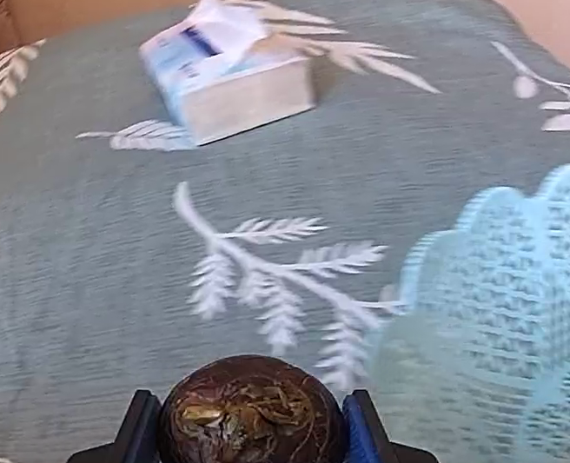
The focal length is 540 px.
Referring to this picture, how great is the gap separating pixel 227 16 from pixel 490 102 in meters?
0.20

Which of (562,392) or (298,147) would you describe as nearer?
(562,392)

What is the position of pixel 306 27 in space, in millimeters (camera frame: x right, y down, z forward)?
(22, -193, 480)

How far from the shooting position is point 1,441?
201 mm

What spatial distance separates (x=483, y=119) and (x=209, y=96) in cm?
18.5

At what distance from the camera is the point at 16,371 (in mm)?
231

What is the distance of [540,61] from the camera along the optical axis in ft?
1.34

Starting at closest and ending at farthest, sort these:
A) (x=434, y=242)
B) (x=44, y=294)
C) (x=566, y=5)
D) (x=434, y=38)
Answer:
1. (x=434, y=242)
2. (x=44, y=294)
3. (x=434, y=38)
4. (x=566, y=5)

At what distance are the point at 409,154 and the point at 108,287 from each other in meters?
0.19

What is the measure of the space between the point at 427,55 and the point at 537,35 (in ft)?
3.07

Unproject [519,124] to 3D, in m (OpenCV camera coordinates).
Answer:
(0.159, -0.074, 0.334)

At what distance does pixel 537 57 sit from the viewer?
0.41 m

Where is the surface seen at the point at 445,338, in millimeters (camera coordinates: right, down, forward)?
(58, 37, 184)

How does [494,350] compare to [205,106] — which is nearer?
[494,350]

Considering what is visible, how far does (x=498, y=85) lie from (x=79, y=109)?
34.2 cm

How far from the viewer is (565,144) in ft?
1.01

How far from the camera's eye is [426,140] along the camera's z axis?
1.087 feet

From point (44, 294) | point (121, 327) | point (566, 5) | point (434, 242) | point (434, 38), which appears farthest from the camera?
point (566, 5)

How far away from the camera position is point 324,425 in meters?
0.10

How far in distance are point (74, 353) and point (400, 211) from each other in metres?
0.18

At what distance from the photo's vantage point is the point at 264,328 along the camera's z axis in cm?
23.5

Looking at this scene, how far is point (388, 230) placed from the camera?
0.902 ft

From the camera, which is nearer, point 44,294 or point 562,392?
point 562,392
